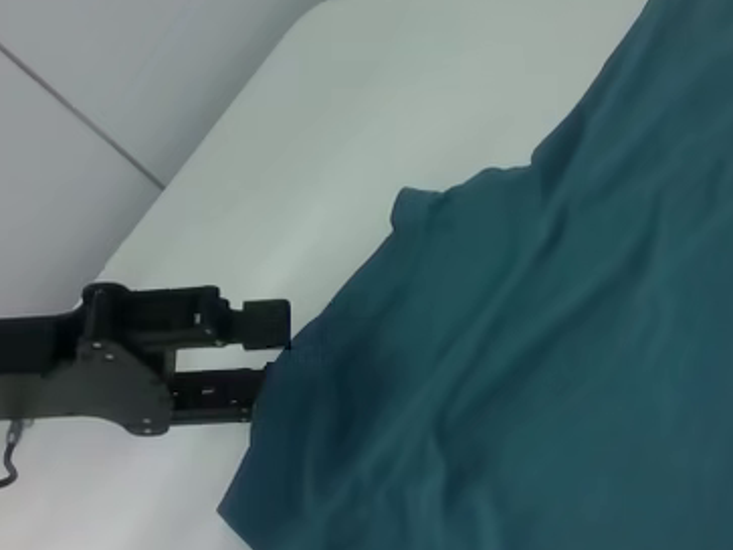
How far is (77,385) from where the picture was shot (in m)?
0.48

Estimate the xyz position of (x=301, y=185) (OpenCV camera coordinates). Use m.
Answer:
(-0.036, -0.050, 0.680)

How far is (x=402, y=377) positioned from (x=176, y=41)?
0.47 metres

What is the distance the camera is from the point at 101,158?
34.18 inches

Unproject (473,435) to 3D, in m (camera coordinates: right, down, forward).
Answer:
(0.037, 0.056, 0.429)

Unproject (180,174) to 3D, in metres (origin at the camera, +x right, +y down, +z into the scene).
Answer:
(-0.128, -0.069, 0.835)

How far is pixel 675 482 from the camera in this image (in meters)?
0.36

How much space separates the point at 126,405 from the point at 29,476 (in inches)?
9.02

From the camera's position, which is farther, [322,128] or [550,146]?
[322,128]

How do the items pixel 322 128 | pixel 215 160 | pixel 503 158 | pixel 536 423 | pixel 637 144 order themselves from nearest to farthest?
pixel 536 423
pixel 637 144
pixel 503 158
pixel 322 128
pixel 215 160

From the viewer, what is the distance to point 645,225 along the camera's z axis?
17.13 inches

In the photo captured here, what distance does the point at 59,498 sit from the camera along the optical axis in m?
0.66

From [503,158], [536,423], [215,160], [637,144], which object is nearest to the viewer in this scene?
[536,423]

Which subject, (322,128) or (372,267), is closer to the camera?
(372,267)

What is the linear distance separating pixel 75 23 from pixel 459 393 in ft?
1.65

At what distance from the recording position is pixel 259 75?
2.788 feet

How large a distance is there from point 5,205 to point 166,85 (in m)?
0.14

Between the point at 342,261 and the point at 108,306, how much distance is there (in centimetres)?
15.4

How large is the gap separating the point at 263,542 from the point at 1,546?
0.25 m

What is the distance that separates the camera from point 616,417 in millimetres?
389

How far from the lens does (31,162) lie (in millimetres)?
839

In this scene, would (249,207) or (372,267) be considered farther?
(249,207)

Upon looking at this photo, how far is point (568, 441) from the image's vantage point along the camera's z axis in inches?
15.62
